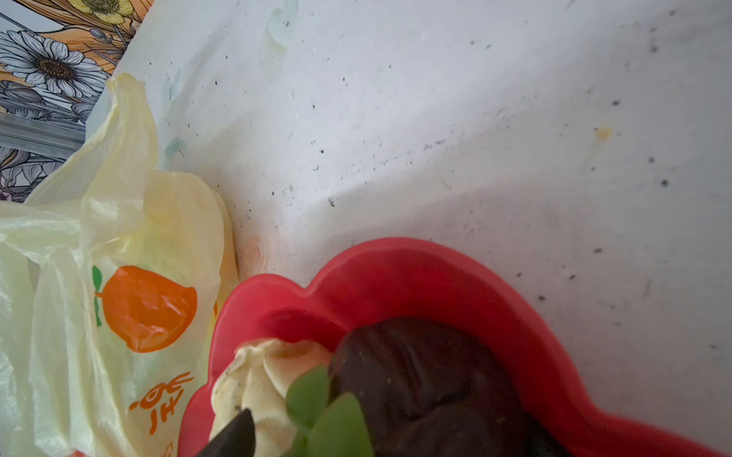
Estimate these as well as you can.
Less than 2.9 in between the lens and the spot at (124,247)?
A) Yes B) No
B
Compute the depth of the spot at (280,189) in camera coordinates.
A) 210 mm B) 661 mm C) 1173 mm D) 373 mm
A
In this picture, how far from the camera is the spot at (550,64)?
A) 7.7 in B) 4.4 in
B
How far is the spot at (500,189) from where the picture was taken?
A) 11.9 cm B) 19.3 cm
A
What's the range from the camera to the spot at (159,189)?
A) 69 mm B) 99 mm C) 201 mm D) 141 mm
C
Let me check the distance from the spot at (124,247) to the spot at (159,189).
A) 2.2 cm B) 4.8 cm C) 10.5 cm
B
